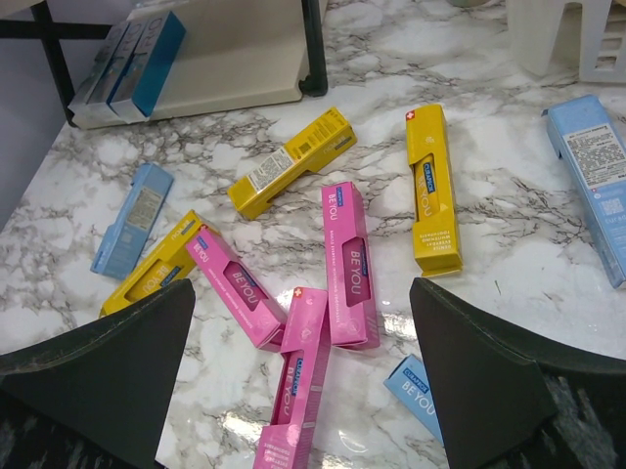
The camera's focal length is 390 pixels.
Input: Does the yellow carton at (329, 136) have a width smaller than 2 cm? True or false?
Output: false
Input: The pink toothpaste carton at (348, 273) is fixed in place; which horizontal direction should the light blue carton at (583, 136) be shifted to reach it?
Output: left
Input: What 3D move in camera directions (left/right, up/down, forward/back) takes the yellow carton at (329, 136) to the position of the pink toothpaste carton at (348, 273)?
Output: 1.6 cm right, 14.3 cm down, 6.5 cm back
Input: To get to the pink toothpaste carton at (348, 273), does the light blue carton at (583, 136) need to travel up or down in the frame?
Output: down
